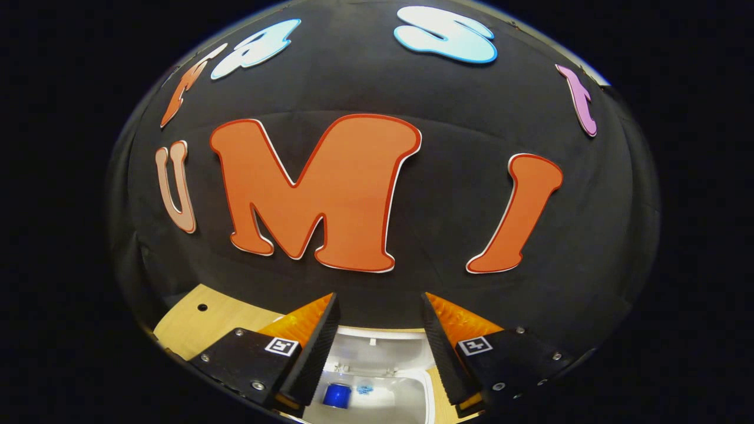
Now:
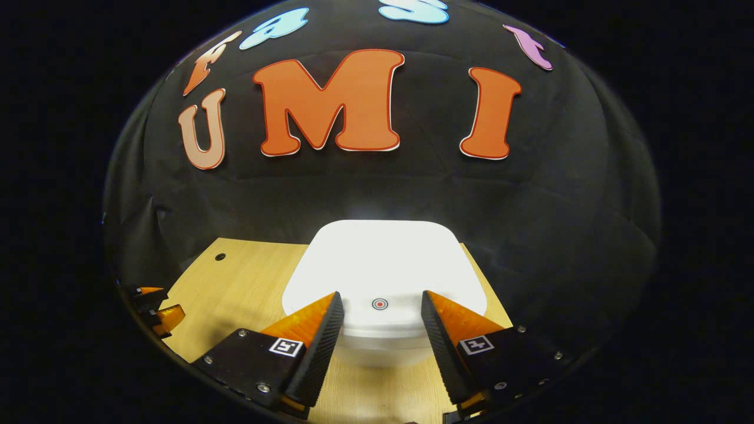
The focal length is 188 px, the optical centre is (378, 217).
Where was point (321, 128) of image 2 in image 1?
[297, 238]
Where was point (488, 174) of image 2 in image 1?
[491, 282]
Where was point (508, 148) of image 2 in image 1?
[521, 257]
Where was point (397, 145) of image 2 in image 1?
[390, 268]
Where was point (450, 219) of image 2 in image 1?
hidden
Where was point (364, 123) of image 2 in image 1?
[351, 241]
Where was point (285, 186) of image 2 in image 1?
[261, 277]
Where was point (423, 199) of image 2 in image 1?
[412, 307]
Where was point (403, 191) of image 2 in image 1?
[390, 302]
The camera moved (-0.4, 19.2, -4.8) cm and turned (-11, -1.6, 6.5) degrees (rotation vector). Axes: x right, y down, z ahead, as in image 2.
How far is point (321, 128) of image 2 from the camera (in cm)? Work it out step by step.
Same point in image 1: (297, 238)
Lens distortion: too large to triangulate
Depth by eye ≈ 31.6 cm
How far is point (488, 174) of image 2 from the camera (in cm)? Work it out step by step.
Same point in image 1: (491, 282)
Lens distortion: too large to triangulate
Depth by eye ≈ 40.6 cm
